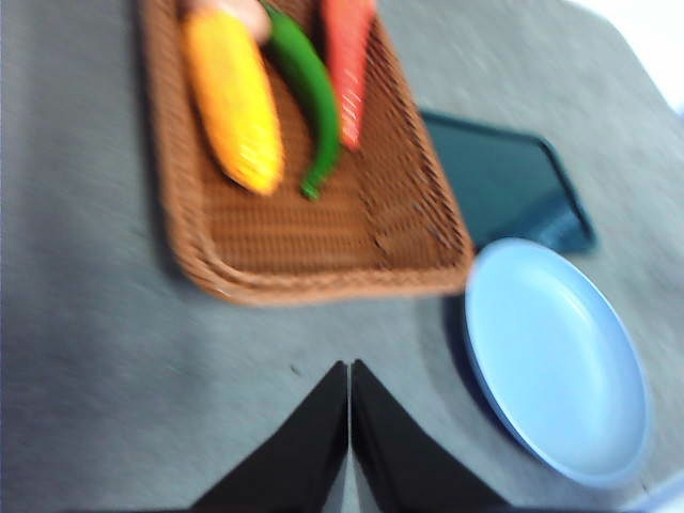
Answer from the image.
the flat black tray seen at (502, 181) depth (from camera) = 0.512 m
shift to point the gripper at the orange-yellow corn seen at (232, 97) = Left by 0.074 m; up by 0.058 m
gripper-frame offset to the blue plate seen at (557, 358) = Right by 0.178 m; down by 0.159 m; forward by 0.260 m
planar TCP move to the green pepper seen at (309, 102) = Left by 0.033 m; up by 0.052 m
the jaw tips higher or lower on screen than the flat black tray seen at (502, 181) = Lower
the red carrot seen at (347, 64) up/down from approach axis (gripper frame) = Up by 0.079 m
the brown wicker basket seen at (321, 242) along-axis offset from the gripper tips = 0.217 m
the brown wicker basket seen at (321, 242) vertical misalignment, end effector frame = Down by 0.038 m
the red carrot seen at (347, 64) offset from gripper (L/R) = Left by 0.003 m
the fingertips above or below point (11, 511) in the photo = Above
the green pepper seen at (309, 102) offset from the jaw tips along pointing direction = 0.292 m
